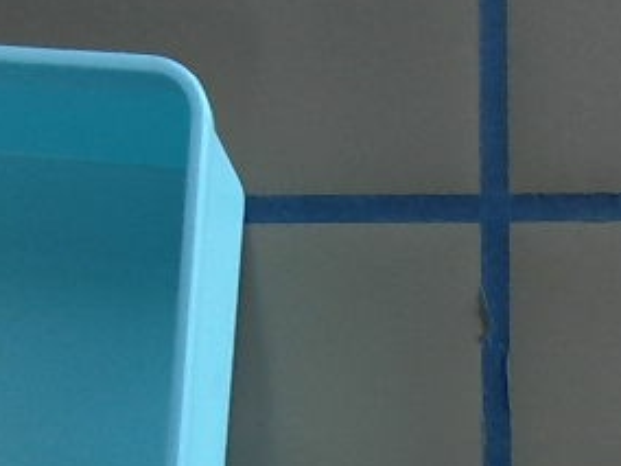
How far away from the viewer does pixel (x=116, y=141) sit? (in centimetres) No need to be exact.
About 35 cm.
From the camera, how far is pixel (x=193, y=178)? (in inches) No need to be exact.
About 11 in.
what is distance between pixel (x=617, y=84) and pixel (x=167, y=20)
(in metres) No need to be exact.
About 0.17 m.
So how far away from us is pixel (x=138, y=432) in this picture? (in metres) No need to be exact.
About 0.37 m.
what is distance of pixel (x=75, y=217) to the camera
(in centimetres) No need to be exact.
About 38 cm.
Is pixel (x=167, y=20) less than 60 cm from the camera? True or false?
True.
